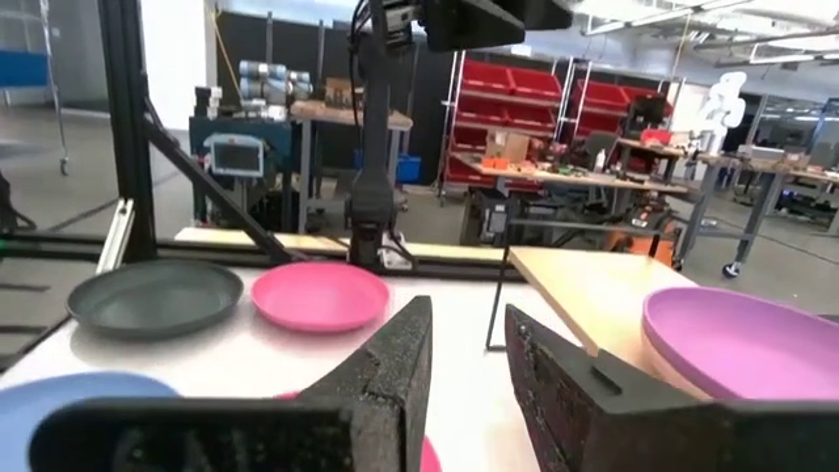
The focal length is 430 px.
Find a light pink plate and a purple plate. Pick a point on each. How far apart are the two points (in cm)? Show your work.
Light pink plate: at (316, 296), depth ≈ 61.1 cm
Purple plate: at (747, 346), depth ≈ 33.6 cm
Gap across the image ≈ 41.1 cm
Depth gap = 61.1 - 33.6 = 27.5 cm
Total distance = √(gap across the image² + depth gap²) = √(41.1² + 27.5²) = 49.5 cm
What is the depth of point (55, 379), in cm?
35.8
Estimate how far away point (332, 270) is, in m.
0.661
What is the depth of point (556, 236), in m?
3.105
